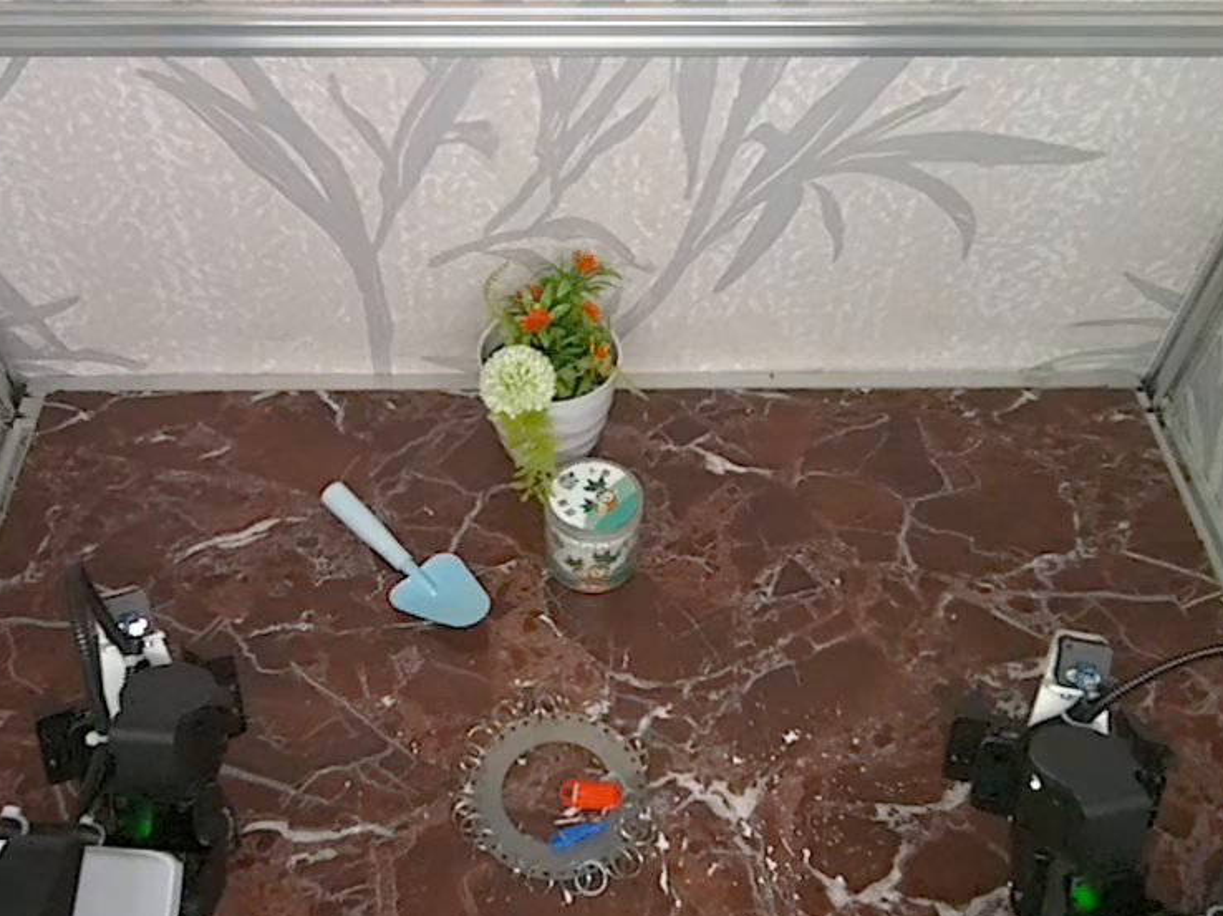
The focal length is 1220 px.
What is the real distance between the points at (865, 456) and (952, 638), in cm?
21.3
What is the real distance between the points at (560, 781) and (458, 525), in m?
0.28
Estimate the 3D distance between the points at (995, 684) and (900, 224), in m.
0.44
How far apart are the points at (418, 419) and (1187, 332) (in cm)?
77.3
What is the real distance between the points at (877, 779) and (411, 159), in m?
0.66
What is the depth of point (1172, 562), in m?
1.10
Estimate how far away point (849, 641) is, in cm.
105.4
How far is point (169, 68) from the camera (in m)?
1.02
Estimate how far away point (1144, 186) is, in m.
1.12
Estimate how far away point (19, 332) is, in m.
1.23
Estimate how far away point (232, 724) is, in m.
0.90
